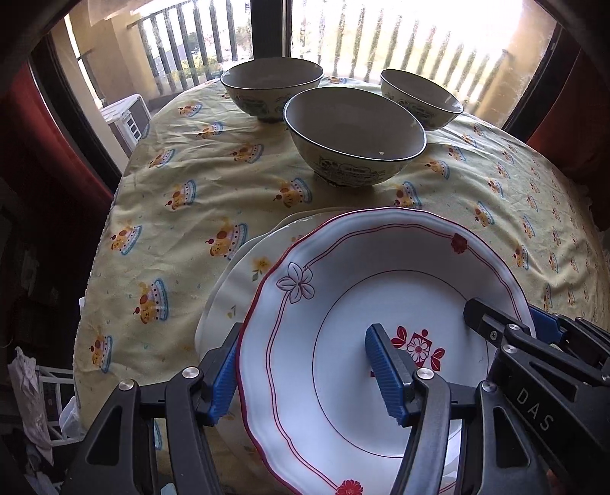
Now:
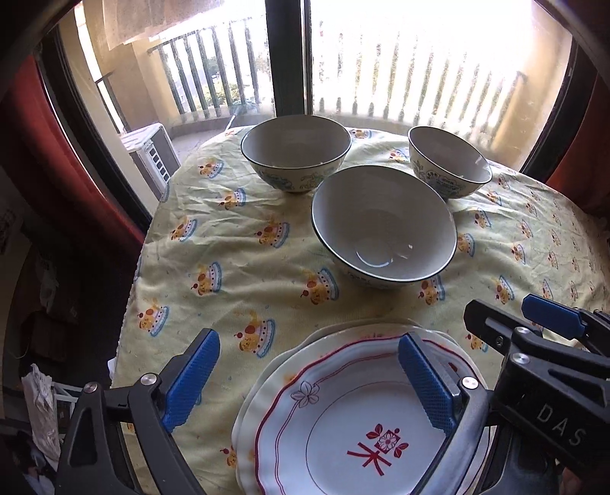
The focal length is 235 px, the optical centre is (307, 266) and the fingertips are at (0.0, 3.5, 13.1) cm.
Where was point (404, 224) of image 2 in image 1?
[375, 136]
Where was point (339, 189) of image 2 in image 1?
[311, 102]
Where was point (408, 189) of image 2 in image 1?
[378, 107]
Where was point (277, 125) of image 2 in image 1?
[254, 65]
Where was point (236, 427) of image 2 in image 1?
[200, 326]
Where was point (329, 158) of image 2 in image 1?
[303, 82]
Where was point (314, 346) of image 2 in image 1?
[289, 227]
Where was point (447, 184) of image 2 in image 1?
[417, 111]
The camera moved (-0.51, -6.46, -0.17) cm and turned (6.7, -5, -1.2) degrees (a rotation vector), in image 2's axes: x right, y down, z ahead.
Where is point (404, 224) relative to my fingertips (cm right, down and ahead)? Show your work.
Same point in image 1: (375, 136)
Lens distortion: too large to triangulate
Depth by eye ≈ 21.3 cm
Right of the camera ≈ 9.4 cm
Down from the camera ≈ -4.1 cm
Offset = (right, down, depth) - fingertips = (9.4, -4.1, 21.3) - (0.0, 3.5, 13.1) = (9.4, -7.6, 8.2) cm
Would the fingertips close on that exact spot? no
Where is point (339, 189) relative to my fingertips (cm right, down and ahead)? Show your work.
Same point in image 1: (311, 102)
Lens distortion: too large to triangulate
Depth by eye ≈ 20.5 cm
Right of the camera ≈ 2.9 cm
Down from the camera ≈ -7.0 cm
Offset = (right, down, depth) - fingertips = (2.9, -7.0, 20.5) - (0.0, 3.5, 13.1) = (2.9, -10.5, 7.4) cm
Would the fingertips close on that exact spot? no
